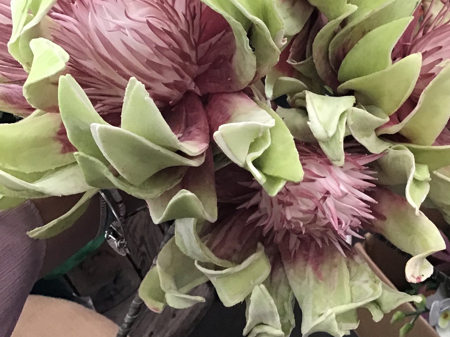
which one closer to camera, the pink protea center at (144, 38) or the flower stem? The pink protea center
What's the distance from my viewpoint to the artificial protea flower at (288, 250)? Approximately 474 mm
